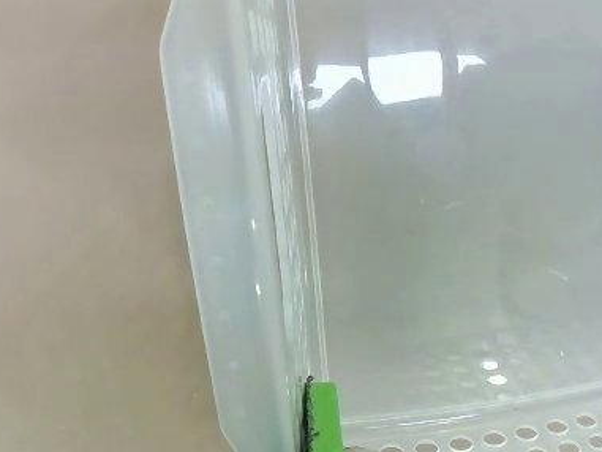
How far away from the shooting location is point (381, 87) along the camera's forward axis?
17.0 centimetres

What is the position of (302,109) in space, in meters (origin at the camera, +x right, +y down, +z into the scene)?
(0.001, -0.036, 0.175)

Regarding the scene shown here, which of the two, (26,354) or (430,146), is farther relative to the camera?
(26,354)

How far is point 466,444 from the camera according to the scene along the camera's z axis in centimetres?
19.8

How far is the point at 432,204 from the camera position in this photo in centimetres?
19.0

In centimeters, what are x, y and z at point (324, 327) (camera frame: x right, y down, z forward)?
(0.9, 3.7, 20.8)

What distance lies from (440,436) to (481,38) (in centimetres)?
14.4

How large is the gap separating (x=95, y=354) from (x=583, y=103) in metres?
0.203

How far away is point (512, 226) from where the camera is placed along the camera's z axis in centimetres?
19.5

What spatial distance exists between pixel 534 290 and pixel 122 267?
0.152 metres

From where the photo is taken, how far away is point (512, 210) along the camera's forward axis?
0.632 feet

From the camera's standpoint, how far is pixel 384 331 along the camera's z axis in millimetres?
209

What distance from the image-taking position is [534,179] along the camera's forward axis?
0.189 metres

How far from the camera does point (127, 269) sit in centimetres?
19.7

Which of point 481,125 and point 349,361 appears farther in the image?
point 349,361

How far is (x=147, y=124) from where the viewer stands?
181 mm

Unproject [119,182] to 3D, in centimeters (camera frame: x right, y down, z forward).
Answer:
(-6.2, -1.5, 18.7)

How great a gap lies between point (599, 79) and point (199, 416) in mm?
194

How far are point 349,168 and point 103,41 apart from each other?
0.090 meters

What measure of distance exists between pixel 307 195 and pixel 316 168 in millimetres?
10
